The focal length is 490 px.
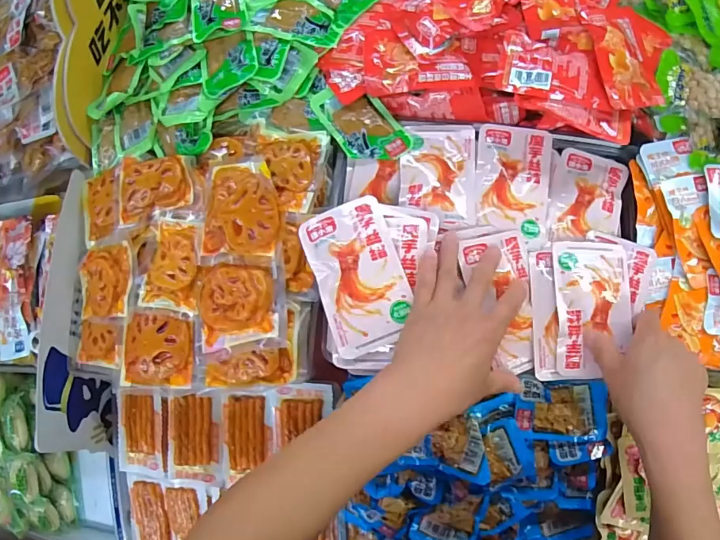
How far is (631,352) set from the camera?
33.7 centimetres

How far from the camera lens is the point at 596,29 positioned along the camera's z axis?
0.399 m

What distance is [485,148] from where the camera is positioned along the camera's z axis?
471mm

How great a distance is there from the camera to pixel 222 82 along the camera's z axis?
46.5 centimetres

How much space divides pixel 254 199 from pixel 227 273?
0.230 feet

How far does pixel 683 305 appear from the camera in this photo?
1.300 ft

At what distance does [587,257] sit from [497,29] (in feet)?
0.823

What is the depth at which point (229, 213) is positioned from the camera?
45.2cm

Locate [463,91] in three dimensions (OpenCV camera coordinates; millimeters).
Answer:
(91, -180, 460)

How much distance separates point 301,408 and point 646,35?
1.807 feet

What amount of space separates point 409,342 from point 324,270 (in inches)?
3.94

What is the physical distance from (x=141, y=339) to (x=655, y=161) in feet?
1.779

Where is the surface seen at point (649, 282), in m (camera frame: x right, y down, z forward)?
(0.275, 0.006, 0.413)

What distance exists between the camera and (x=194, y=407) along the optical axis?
53.7cm

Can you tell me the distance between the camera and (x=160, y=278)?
0.457 metres

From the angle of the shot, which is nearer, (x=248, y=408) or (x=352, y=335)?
(x=352, y=335)

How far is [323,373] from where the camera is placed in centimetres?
50.1

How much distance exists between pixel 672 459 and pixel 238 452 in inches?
17.68

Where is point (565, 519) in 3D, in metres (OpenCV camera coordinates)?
(0.239, 0.306, 0.503)
